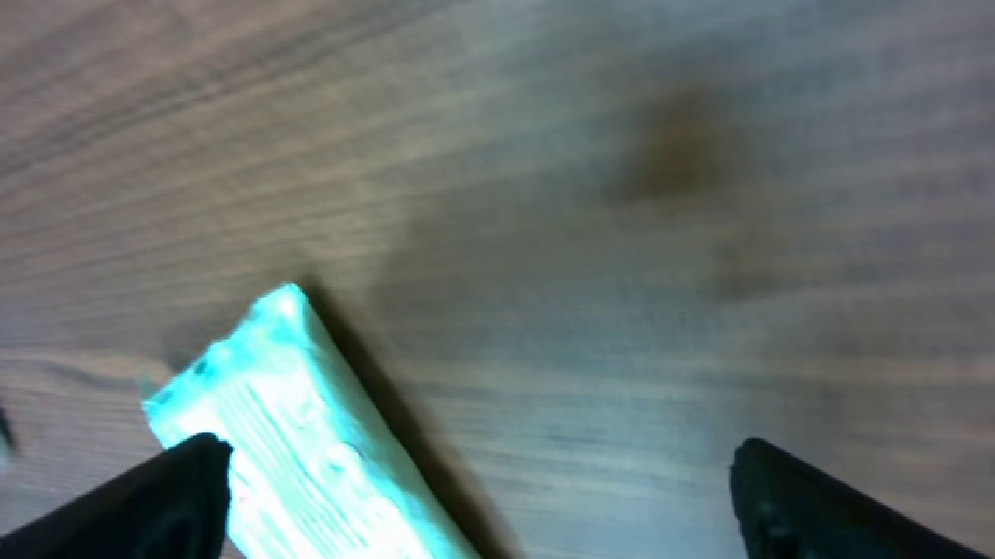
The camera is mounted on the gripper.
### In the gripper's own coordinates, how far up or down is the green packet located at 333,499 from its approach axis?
Down by 4.7 cm

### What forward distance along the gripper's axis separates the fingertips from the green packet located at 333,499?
3.2 cm

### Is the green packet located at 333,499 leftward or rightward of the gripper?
Left

